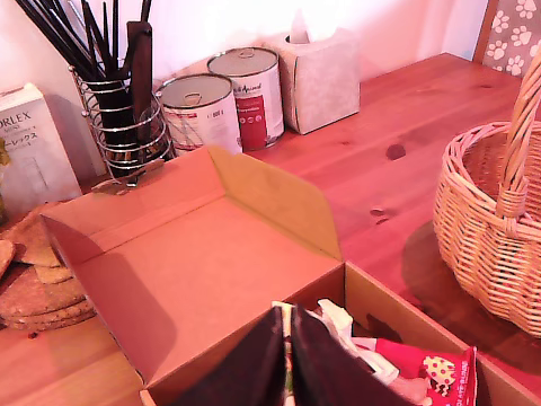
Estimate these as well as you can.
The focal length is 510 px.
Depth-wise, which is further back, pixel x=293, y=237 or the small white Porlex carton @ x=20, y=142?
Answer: It's the small white Porlex carton @ x=20, y=142.
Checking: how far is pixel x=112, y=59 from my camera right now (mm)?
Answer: I'd say 611 mm.
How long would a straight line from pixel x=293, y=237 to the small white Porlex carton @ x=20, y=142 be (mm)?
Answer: 350 mm
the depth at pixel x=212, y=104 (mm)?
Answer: About 627 mm from the camera.
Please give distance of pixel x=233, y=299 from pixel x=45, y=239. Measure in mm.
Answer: That's roughly 242 mm.
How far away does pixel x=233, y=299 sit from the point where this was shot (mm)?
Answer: Depth: 430 mm.
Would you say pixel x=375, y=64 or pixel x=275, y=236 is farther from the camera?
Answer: Pixel x=375, y=64 is the more distant one.
